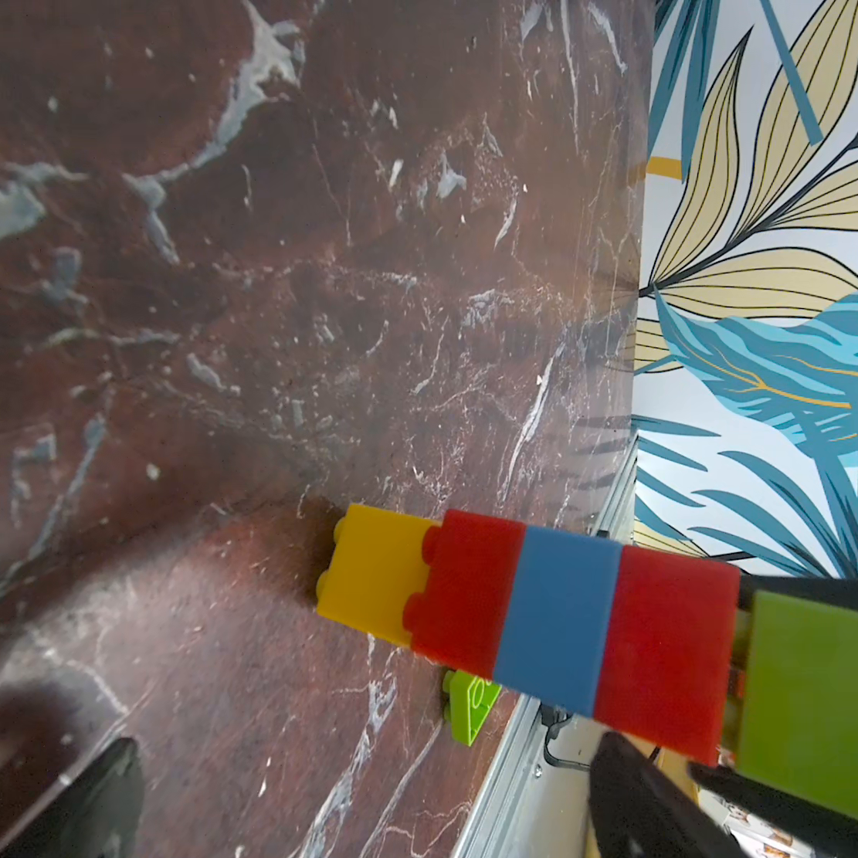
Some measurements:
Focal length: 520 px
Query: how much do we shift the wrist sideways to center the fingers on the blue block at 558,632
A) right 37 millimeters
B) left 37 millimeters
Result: A) right 37 millimeters
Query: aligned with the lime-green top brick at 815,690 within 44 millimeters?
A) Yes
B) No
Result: B) No
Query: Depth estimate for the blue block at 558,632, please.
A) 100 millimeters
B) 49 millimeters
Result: A) 100 millimeters
